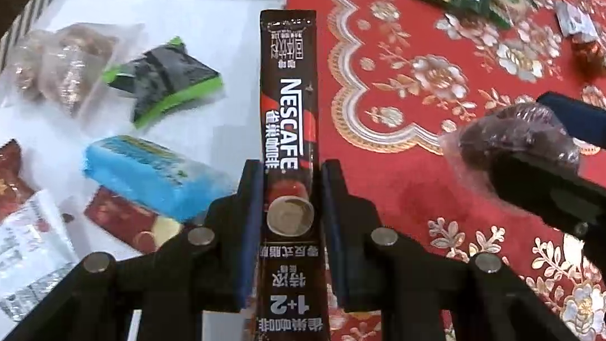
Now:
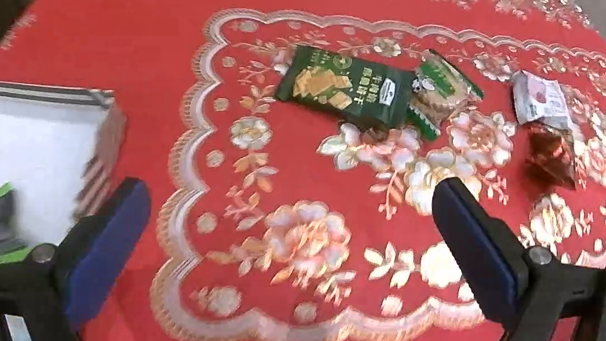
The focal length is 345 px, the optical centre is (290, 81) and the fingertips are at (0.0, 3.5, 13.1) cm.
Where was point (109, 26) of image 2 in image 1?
out of view
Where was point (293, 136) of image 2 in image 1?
[415, 16]
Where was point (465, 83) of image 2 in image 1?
out of view
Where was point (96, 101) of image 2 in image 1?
out of view
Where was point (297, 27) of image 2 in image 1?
out of view
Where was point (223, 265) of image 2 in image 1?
[386, 91]
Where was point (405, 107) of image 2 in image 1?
[488, 6]
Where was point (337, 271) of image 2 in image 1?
[463, 101]
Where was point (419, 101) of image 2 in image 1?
[495, 4]
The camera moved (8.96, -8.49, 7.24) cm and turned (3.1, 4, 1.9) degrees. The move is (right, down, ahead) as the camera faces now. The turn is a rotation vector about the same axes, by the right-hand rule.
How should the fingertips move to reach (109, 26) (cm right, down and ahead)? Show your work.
Match in image 1: out of view, so can't triangulate
Depth by eye ~ 29.7 cm
Right of the camera ~ -17.5 cm
Down from the camera ~ -5.3 cm
From the fingertips = (right, down, depth) - fingertips = (-17.5, -5.3, 29.7) - (0.0, 3.5, 13.1) = (-17.5, -8.8, 16.6) cm
Between the fingers? no
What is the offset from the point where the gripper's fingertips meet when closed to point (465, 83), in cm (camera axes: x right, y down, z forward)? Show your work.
Match in image 1: out of view, so can't triangulate
Depth by eye ~ 25.8 cm
Right of the camera ~ 14.4 cm
Down from the camera ~ 0.2 cm
From the fingertips = (right, down, depth) - fingertips = (14.4, 0.2, 25.8) - (0.0, 3.5, 13.1) = (14.4, -3.3, 12.7) cm
Between the fingers? no
